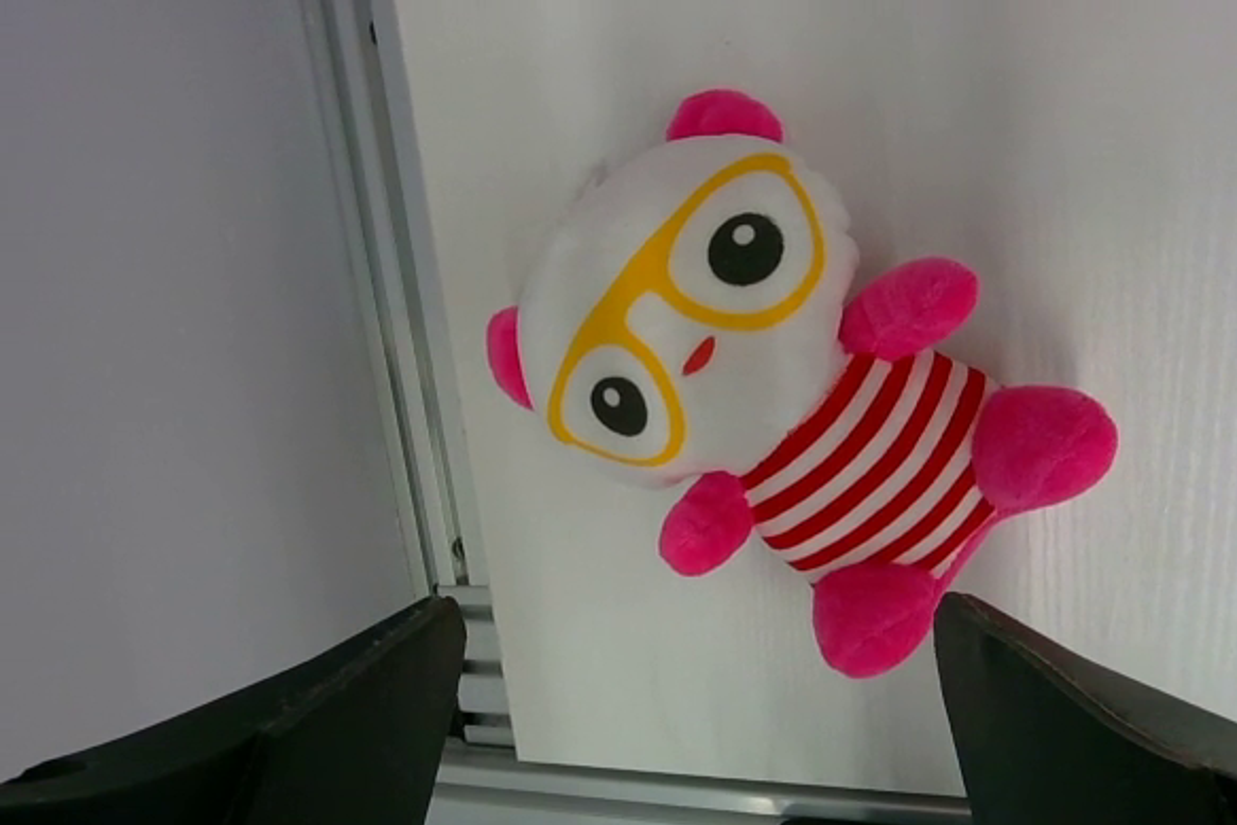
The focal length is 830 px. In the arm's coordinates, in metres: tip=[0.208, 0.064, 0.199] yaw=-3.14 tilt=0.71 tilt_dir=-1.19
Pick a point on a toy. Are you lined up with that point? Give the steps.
Toy: at (682, 340)
Spot straight below the gripper: (811, 492)
Gap right in the picture ~ -0.035 m
Gap up in the picture ~ 0.047 m
Picture right, in the arm's axes = (cos(yaw), sin(yaw)) = (cos(-3.14), sin(-3.14)) = (-1.000, -0.002)
Picture up, in the arm's axes = (-sin(yaw), cos(yaw)) = (0.002, -1.000)
Move = gap right * picture right + gap up * picture up = -0.035 * (-1.000, -0.002) + 0.047 * (0.002, -1.000) = (0.035, -0.047) m
New position = tip + move = (0.208, 0.064) + (0.035, -0.047) = (0.243, 0.017) m
Length of the move = sqrt(0.035**2 + (-0.047)**2) = 0.059 m
Lined up (within 0.02 m)? 0.059 >= 0.02, so no
